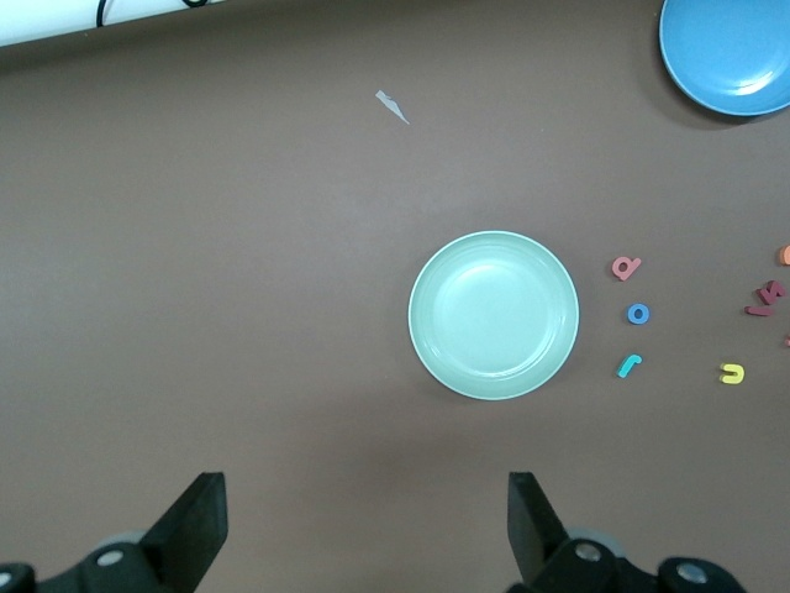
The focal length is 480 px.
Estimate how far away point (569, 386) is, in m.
0.58
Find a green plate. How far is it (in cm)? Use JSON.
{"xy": [495, 315], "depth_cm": 57.5}
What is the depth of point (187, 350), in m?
0.60
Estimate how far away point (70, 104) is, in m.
0.59
